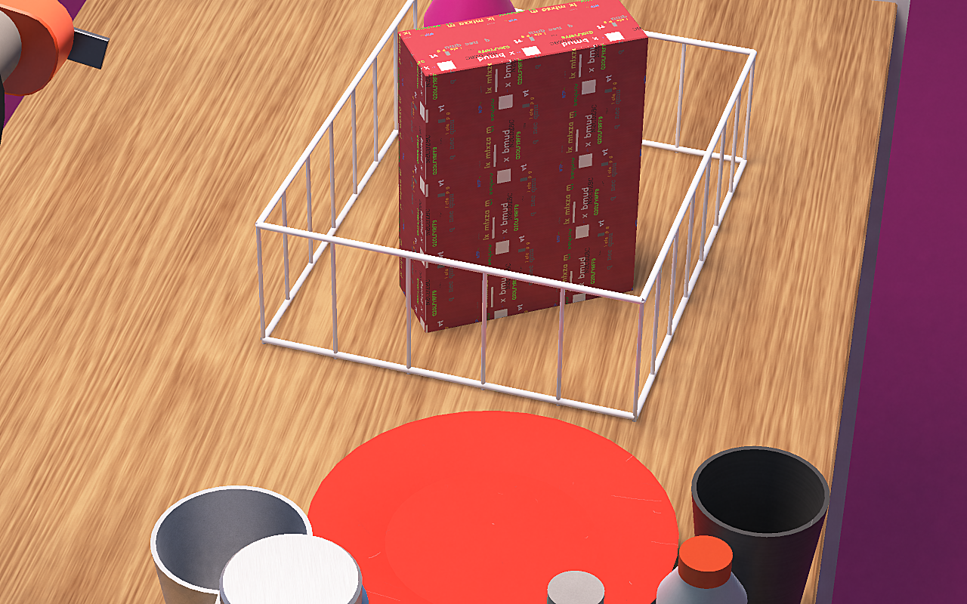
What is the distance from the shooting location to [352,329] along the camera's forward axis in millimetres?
1776

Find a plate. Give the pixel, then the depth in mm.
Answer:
[495, 512], 1619 mm

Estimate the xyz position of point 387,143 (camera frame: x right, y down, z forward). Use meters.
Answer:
(-0.074, -0.121, 1.956)

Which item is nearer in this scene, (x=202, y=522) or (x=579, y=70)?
(x=202, y=522)

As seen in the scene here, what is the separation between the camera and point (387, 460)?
1646 mm

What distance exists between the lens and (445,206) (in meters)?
1.72

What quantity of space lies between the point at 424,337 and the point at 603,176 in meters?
0.17

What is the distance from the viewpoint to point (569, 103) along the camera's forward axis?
170.0cm

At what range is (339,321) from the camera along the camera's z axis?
1.78 m

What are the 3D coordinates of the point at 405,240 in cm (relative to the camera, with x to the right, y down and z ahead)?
(-5.4, -4.3, 177.7)

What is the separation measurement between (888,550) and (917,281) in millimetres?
527

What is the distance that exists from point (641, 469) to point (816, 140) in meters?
0.44

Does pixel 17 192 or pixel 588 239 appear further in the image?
pixel 17 192

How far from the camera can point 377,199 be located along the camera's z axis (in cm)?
190.5

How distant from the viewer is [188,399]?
1.71 metres

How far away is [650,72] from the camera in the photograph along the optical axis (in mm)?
2054

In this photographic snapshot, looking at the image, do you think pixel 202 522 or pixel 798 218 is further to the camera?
pixel 798 218

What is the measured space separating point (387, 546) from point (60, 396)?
0.27m
